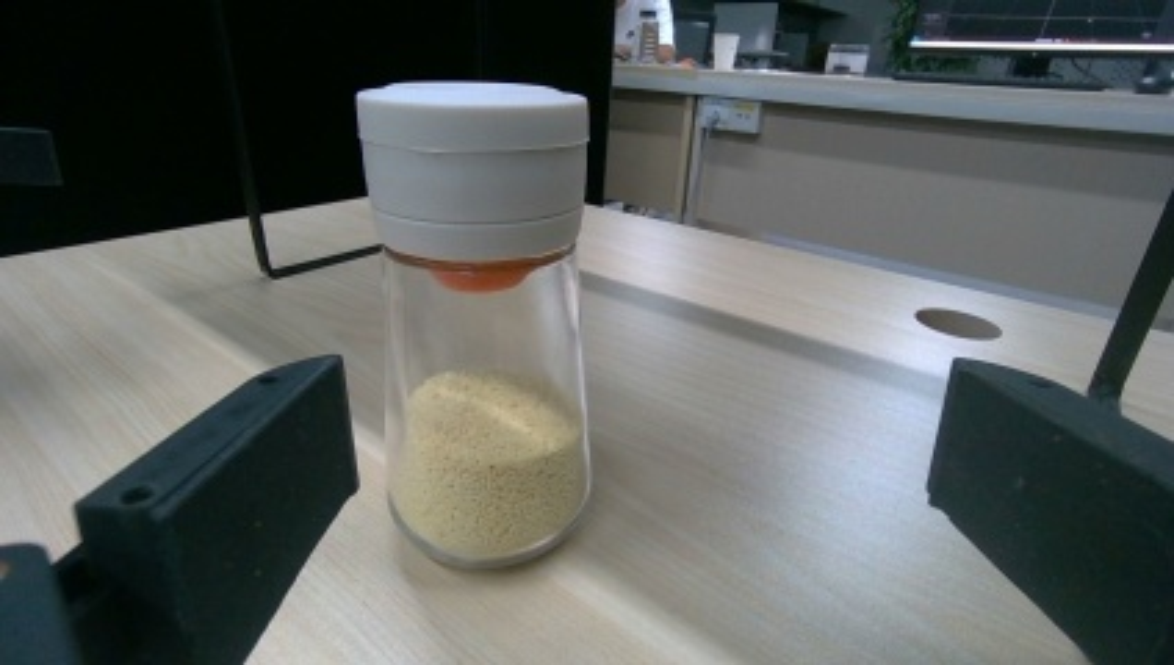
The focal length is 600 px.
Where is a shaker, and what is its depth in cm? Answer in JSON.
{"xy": [477, 320], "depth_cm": 14.4}
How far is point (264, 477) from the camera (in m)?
0.07
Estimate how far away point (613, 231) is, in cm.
53.1
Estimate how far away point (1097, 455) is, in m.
0.07
